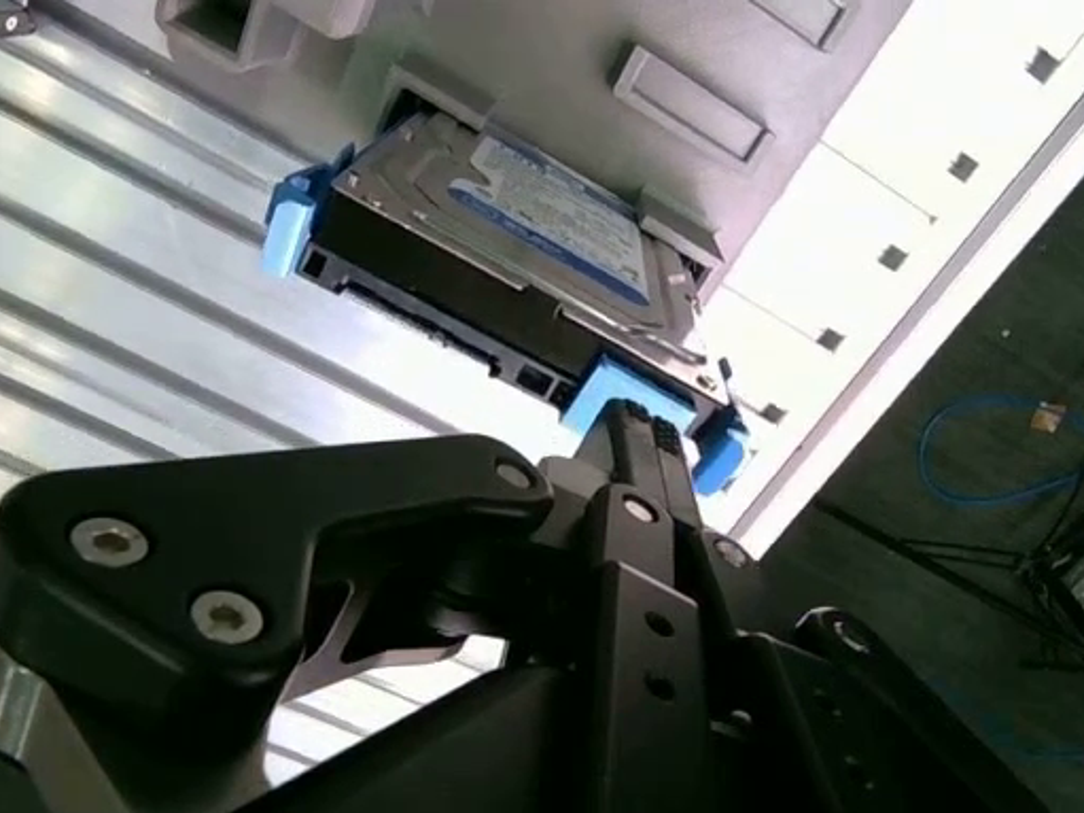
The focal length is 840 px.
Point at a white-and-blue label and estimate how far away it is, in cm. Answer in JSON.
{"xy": [533, 196], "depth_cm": 24.4}
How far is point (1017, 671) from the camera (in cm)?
149.9
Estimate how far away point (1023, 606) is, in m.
1.399
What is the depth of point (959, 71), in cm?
29.6
